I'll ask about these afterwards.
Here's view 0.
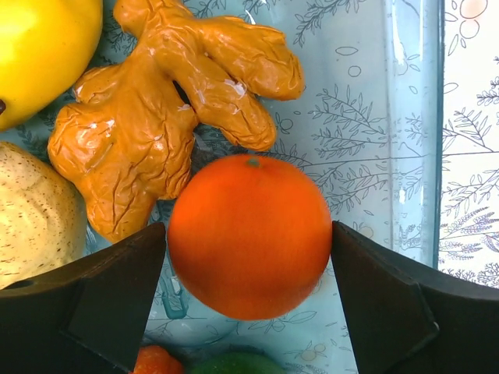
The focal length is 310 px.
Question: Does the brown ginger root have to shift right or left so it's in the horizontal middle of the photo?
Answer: Right

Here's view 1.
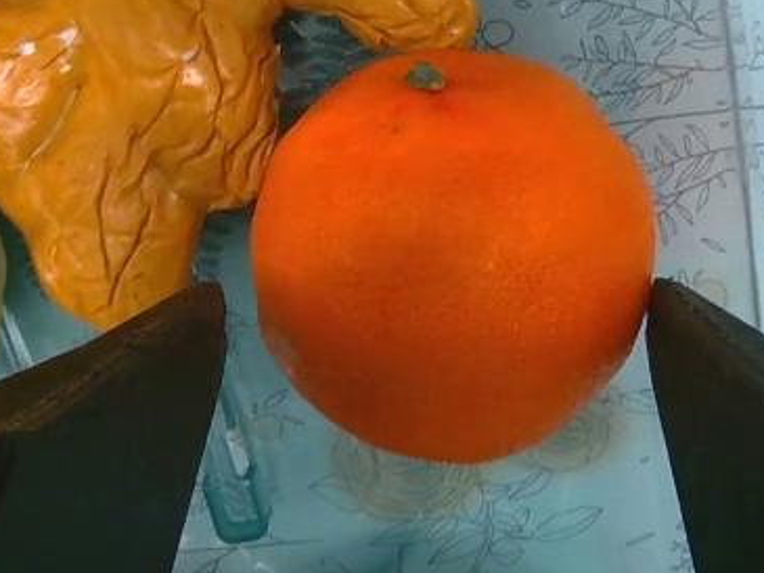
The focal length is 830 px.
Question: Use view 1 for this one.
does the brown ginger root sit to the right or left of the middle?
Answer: Left

